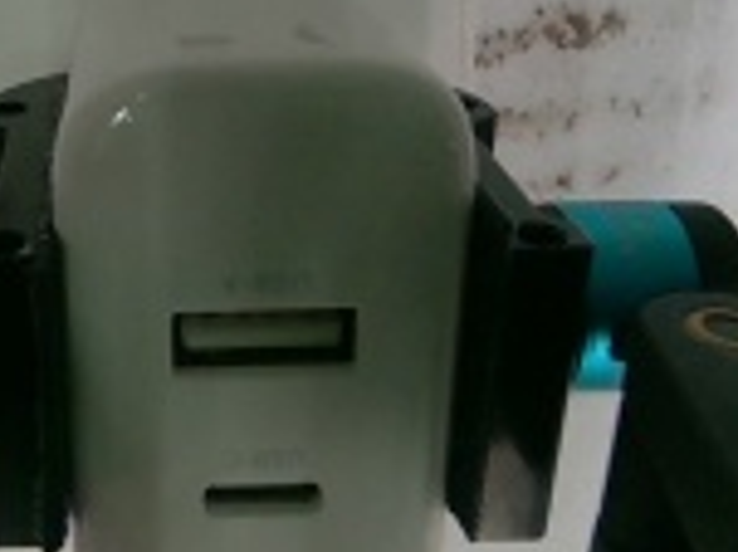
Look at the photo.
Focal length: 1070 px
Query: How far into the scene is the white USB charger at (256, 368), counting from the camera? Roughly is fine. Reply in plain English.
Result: The camera is separated from the white USB charger at (256, 368) by 0.08m.
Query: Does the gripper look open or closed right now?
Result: Open, around a pale object
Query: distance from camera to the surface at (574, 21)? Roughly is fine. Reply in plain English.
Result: Seen from the camera, the surface at (574, 21) lies at a depth of 0.16m.
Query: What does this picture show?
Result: A close-up of a pale, rounded device with one wide port and one narrow port, sitting between black gripper parts, with a teal and black object to the right.
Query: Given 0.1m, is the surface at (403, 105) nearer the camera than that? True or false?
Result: true
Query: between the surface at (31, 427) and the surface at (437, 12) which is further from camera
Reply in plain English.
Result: For the surface at (31, 427) versus the surface at (437, 12), the deeper object is the surface at (437, 12).
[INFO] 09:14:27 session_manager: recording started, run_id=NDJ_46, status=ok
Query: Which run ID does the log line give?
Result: The run ID in the log is NDJ_46.
